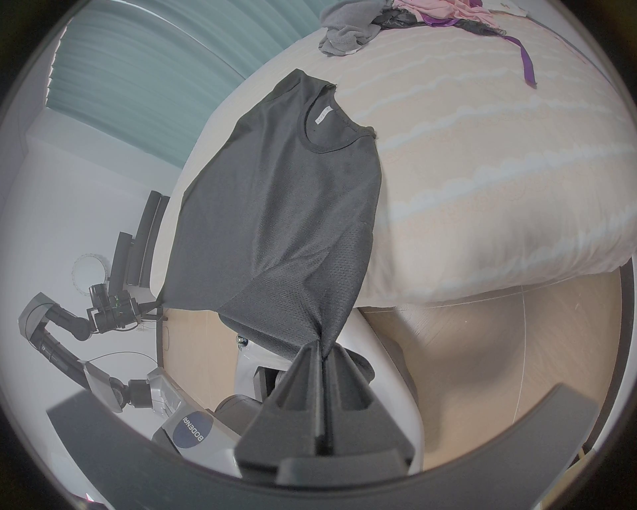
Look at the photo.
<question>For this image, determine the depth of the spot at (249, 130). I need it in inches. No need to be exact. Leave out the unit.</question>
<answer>13</answer>
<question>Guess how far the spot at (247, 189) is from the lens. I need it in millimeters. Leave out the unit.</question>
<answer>262</answer>
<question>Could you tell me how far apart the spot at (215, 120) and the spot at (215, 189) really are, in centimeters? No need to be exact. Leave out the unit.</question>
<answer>85</answer>
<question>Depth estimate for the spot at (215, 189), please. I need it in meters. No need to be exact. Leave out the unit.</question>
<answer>0.34</answer>
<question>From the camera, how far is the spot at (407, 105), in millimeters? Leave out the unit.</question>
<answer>146</answer>
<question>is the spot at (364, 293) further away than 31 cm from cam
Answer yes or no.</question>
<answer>no</answer>
